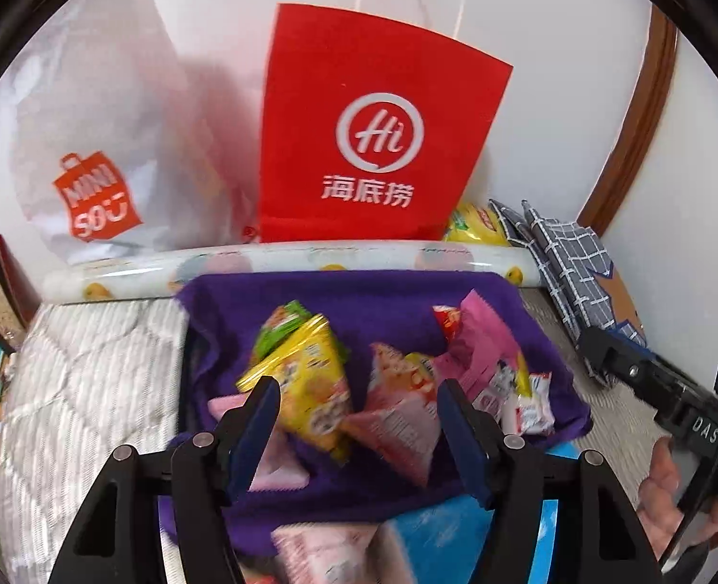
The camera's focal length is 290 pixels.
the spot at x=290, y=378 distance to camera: 16.0 centimeters
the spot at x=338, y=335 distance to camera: 25.4 centimeters
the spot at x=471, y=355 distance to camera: 19.7 centimeters
